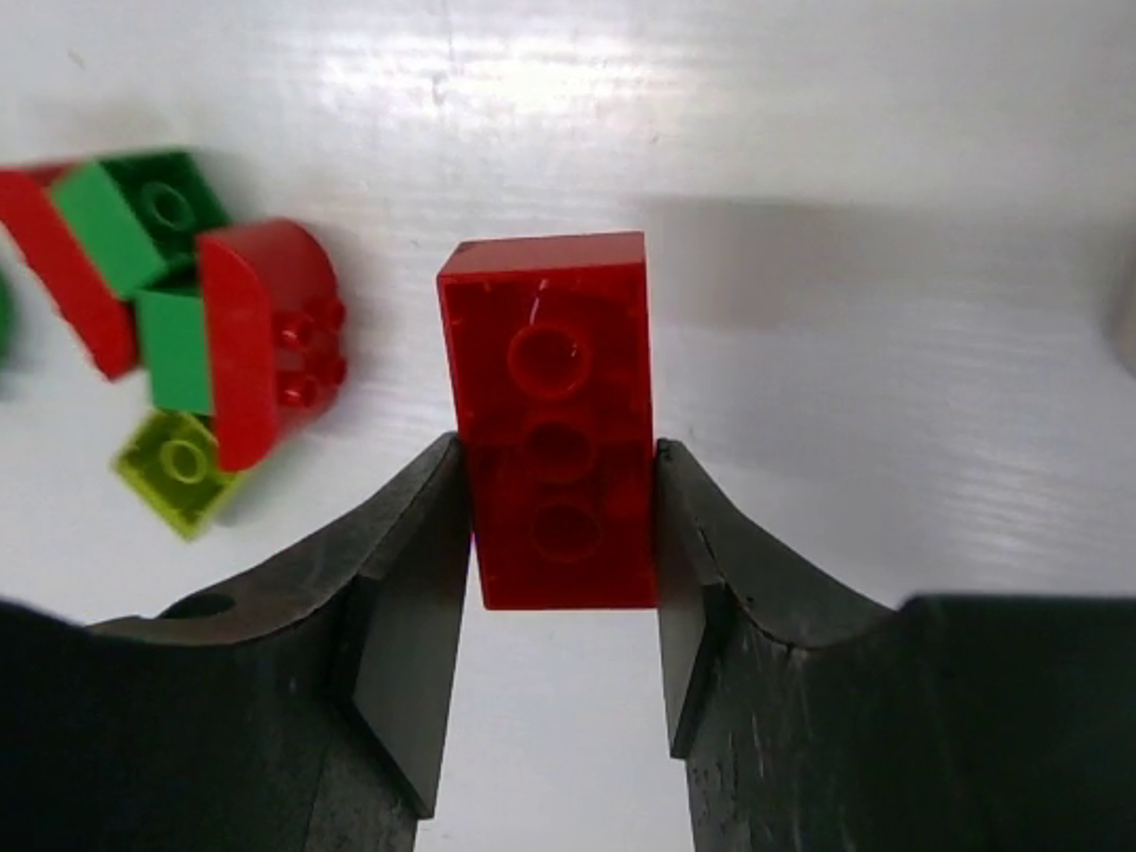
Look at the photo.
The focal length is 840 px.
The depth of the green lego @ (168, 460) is 23.6 cm.
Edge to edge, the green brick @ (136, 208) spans 3.6 cm.
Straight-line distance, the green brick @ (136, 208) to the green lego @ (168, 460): 7.2 cm.
